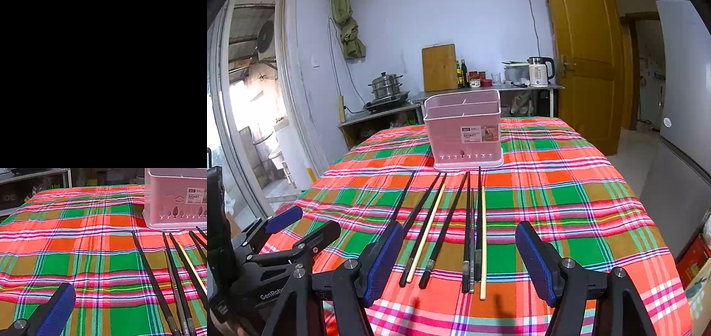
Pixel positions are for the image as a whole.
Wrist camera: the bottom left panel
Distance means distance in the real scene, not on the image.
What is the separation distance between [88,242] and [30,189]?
1314 mm

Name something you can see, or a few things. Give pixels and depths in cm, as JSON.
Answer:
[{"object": "plaid tablecloth", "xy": [73, 251], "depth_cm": 31.8}, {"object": "pink basket", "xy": [179, 194], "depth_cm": 32.4}]

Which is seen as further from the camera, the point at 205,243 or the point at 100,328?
the point at 205,243

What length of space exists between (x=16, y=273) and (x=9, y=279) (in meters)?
0.02

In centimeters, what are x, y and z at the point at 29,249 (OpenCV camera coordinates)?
(-14.2, -0.2, 33.4)

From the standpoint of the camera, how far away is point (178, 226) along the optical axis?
0.36 meters

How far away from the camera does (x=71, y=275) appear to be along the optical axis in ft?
0.89

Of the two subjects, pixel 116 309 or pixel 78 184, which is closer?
pixel 116 309

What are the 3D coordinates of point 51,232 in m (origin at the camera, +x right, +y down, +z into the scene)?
(-0.109, -0.037, 0.377)

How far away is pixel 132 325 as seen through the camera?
19.4 cm

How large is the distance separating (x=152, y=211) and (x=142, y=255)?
0.11 m

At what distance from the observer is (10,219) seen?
459mm

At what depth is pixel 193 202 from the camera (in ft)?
1.09

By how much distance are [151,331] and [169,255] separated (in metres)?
0.14

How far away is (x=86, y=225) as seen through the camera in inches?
15.49

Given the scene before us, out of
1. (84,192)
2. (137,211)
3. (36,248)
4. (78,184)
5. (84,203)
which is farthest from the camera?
(78,184)

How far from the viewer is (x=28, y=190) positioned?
141.4cm

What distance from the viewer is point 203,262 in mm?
264
